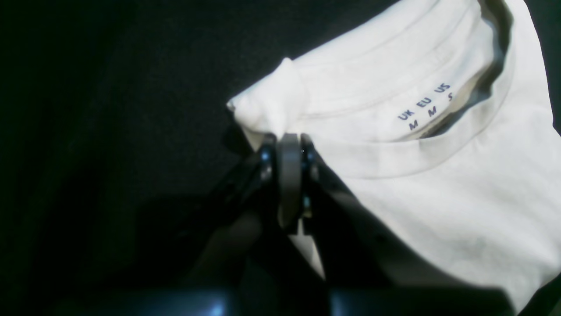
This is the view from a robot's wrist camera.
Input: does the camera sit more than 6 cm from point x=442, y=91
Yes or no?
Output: yes
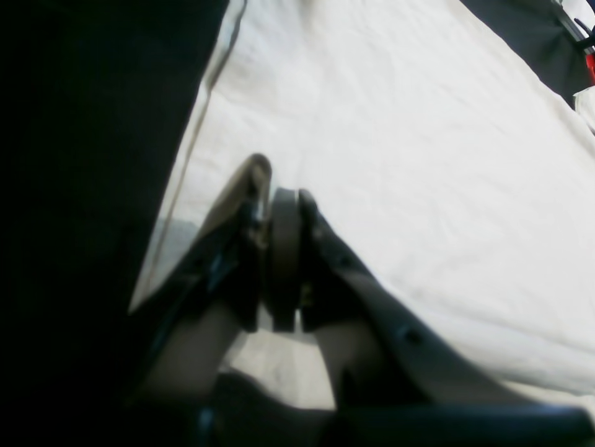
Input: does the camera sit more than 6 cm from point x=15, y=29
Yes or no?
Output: yes
